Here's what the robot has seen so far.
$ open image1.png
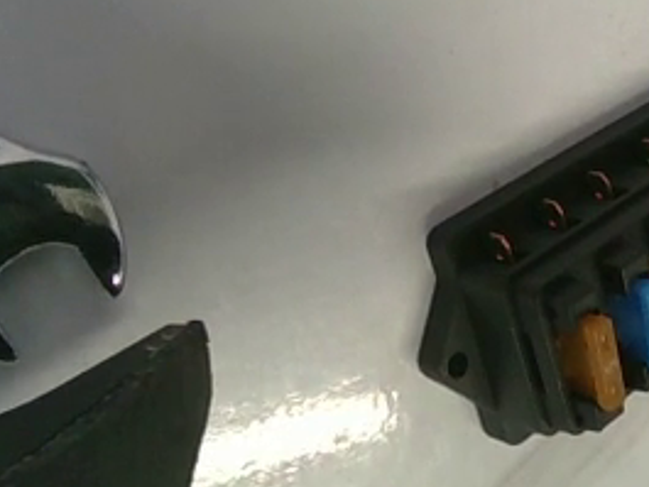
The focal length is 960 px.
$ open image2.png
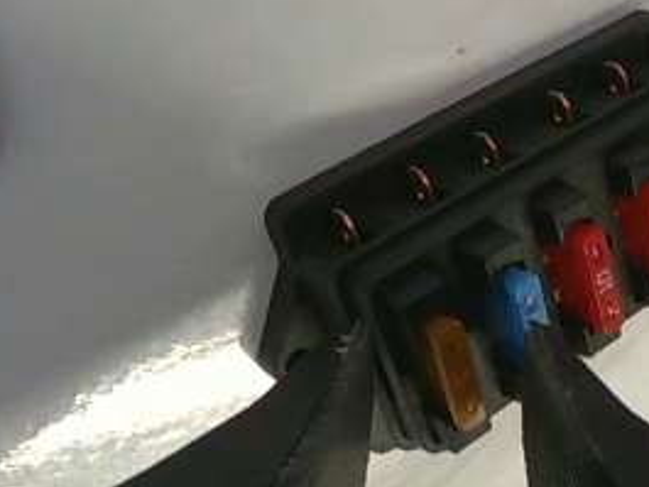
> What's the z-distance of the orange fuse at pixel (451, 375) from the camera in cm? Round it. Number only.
15
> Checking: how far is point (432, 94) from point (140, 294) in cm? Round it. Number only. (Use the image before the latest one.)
7
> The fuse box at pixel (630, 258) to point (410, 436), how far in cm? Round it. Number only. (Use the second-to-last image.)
6
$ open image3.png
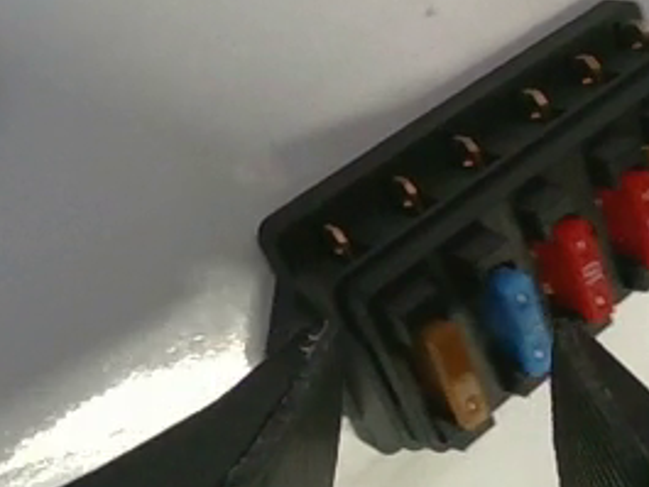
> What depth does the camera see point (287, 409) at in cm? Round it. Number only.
11
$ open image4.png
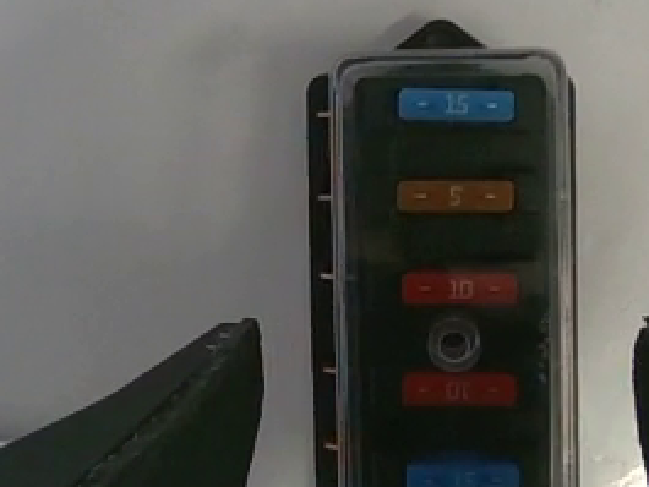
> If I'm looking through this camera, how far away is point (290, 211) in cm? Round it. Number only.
20
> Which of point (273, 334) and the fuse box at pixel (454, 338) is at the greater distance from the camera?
point (273, 334)
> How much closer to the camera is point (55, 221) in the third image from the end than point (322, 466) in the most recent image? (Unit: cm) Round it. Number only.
4
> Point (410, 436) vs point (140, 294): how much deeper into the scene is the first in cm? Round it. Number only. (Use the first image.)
4
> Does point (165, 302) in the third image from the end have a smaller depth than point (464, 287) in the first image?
Yes.
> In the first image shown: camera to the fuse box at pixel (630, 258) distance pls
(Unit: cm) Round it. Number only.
18
